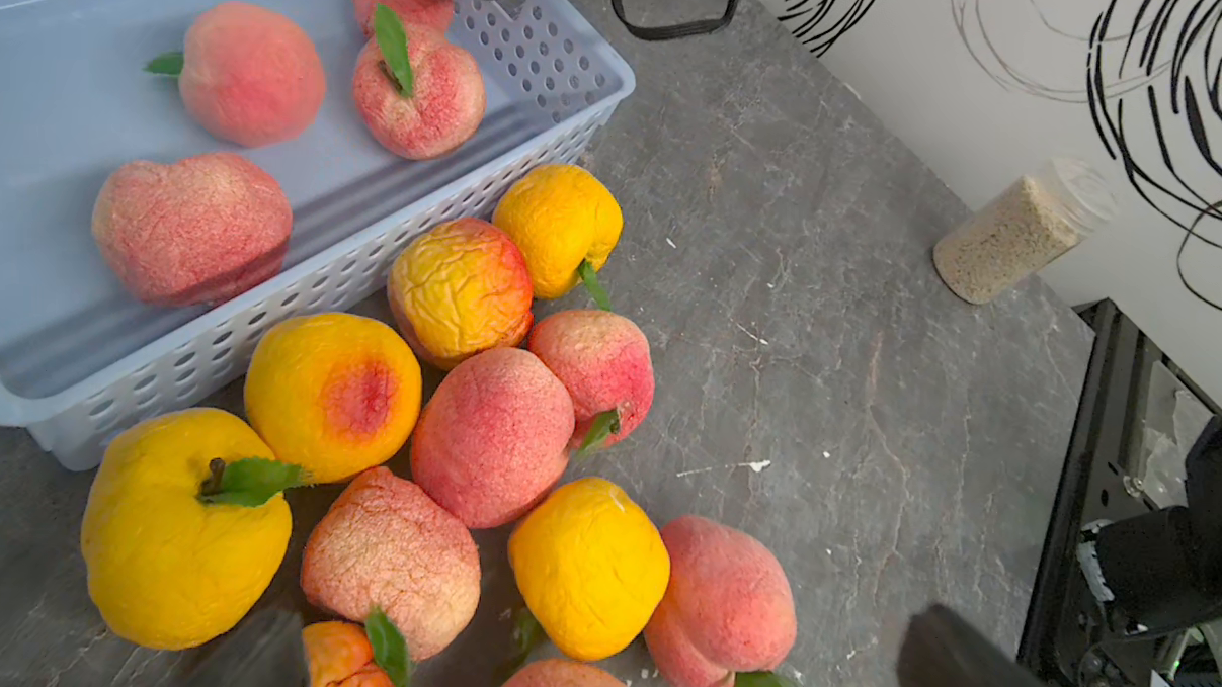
1. Suppose the frame gets spun around a half turn. Would the orange-pink peach seen at (x=387, y=555) then be to the right or left of the pink peach seen at (x=191, y=223)?
Left.
2. To carry something from the orange-pink peach seen at (x=387, y=555) over to the pink peach seen at (x=191, y=223), which direction in the camera image does the arm travel, right or left?
Left.
